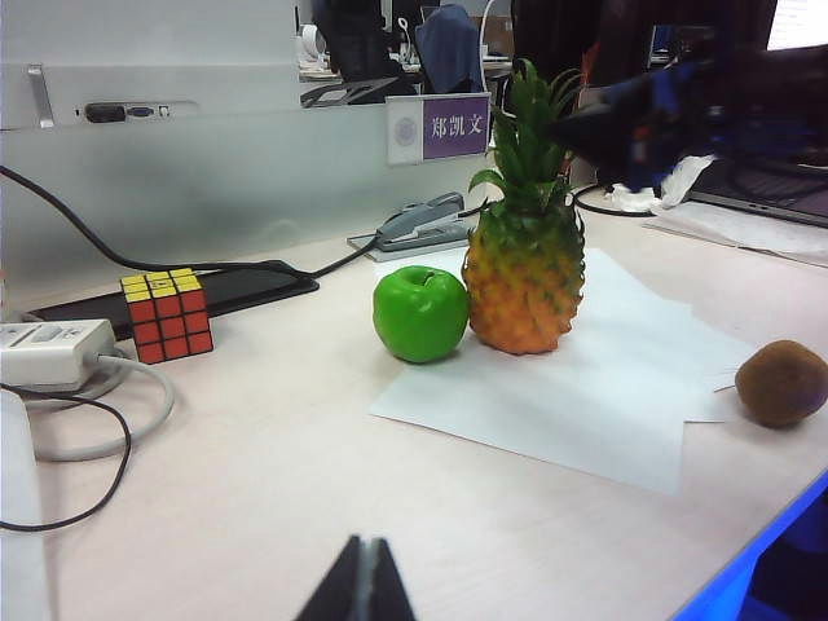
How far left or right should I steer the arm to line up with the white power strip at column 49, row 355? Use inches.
10.0 inches left

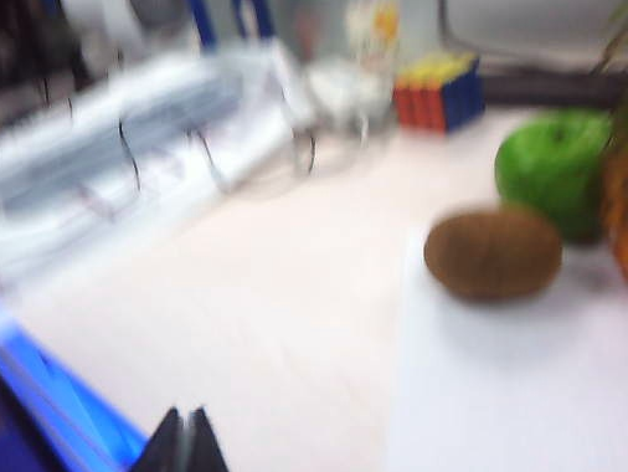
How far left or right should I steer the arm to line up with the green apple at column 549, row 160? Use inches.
7.2 inches right

